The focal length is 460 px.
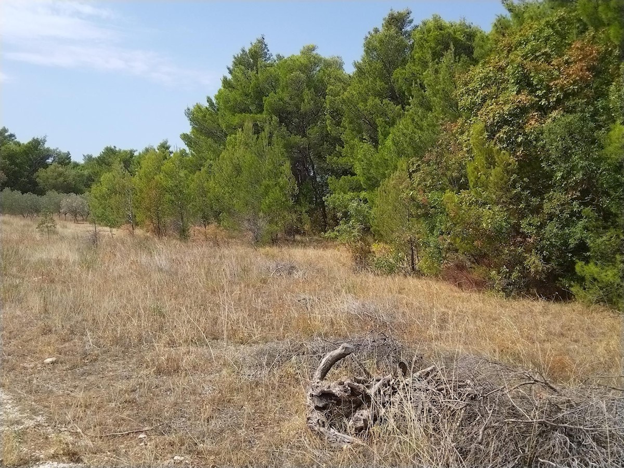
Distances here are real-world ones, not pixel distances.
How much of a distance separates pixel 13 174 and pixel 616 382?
39726 millimetres

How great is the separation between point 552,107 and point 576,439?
7.53 metres

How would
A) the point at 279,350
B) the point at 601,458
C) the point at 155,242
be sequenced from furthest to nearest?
the point at 155,242 → the point at 279,350 → the point at 601,458

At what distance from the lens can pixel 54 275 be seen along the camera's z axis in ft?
28.8

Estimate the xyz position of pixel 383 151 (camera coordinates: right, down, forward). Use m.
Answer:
(2.35, -2.73, 15.28)

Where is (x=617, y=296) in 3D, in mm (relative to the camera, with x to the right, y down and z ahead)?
(4821, 981, 7324)

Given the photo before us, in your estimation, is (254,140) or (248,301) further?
(254,140)

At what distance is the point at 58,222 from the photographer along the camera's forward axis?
2478 cm

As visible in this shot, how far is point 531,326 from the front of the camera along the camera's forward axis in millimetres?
6301

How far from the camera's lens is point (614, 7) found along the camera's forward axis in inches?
278

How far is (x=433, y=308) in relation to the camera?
704 cm

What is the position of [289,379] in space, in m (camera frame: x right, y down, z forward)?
(-0.21, 1.36, 4.34)

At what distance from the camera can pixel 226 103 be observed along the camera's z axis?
78.2 ft

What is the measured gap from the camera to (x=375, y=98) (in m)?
17.7

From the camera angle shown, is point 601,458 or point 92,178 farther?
point 92,178

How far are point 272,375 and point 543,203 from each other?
6234mm

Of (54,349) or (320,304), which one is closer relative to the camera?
(54,349)

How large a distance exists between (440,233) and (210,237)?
11892 mm

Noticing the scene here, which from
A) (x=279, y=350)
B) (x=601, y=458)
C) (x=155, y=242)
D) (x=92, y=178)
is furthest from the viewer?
(x=92, y=178)

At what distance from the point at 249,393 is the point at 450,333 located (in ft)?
8.71

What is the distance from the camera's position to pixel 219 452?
10.4 ft

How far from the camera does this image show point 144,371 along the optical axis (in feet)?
15.0

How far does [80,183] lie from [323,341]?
40.8 metres
